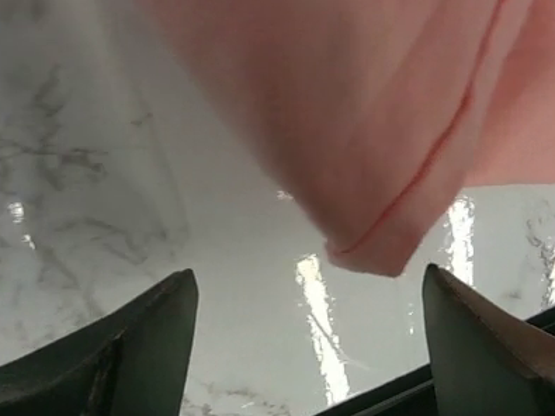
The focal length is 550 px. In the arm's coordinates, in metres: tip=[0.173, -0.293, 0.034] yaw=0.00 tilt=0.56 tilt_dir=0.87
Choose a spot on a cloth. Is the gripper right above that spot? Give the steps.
Cloth: at (409, 41)
Where the gripper would land: (277, 244)
Error right in the image ≈ 0.040 m
Error up in the image ≈ 0.058 m
Image right, in the arm's axes = (cos(yaw), sin(yaw)) = (cos(0.00), sin(0.00)) = (1.000, 0.000)
Image up, in the arm's axes = (-sin(yaw), cos(yaw)) = (0.000, 1.000)
Move = error right * image right + error up * image up = 0.040 * (1.000, 0.000) + 0.058 * (0.000, 1.000) = (0.040, 0.058) m
Goal = tip + move = (0.173, -0.293) + (0.040, 0.058) = (0.213, -0.235) m
Length of the move = sqrt(0.040^2 + 0.058^2) = 0.070 m
Lined up (within 0.02 m)? 0.070 >= 0.02, so no
